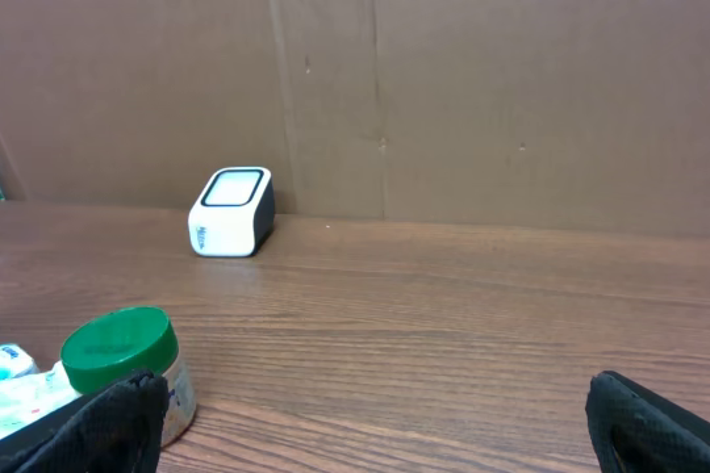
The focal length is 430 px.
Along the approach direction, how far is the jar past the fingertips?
15.1 centimeters
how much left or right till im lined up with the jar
17.3 centimeters left
